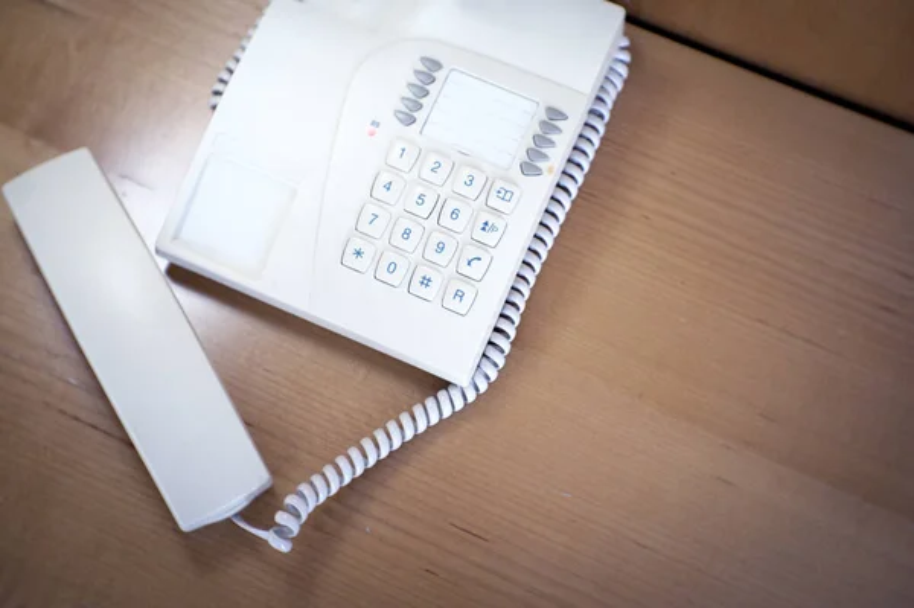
gripper aperture needed for the coiled phone cord? Tell me briefly.
Looks like 10 mm.
Tell me the distance between the telephone keypad at (431,226) and the coiled phone cord at (492,348). Tell me briefly.
About 71 mm, straight-line.
What's the camera's distance to the telephone keypad? Tell me briefly.
Depth: 704 mm.
the depth at the coiled phone cord? Tell me briefly.
I'd estimate 712 mm.
